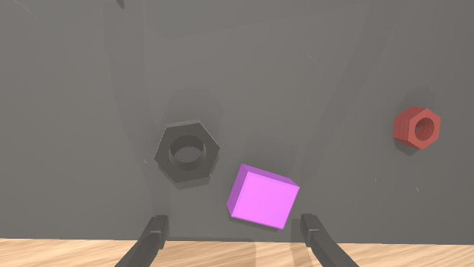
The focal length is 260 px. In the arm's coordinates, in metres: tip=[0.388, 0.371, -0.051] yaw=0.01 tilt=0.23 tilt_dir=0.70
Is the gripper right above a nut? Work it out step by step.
Nut: at (423, 130)
Spot straight below the gripper: (230, 212)
Offset right in the picture ~ 0.143 m
Offset up in the picture ~ 0.053 m
Picture right, in the arm's axes = (cos(yaw), sin(yaw)) = (cos(0.01), sin(0.01)) = (1.000, 0.010)
Picture up, in the arm's axes = (-sin(yaw), cos(yaw)) = (-0.010, 1.000)
Move = offset right * picture right + offset up * picture up = 0.143 * (1.000, 0.010) + 0.053 * (-0.010, 1.000) = (0.142, 0.054) m
Goal = tip + move = (0.388, 0.371) + (0.142, 0.054) = (0.530, 0.425) m
Distance to move = sqrt(0.142**2 + 0.054**2) = 0.152 m
Lined up (within 0.02 m)? 0.152 >= 0.02, so no
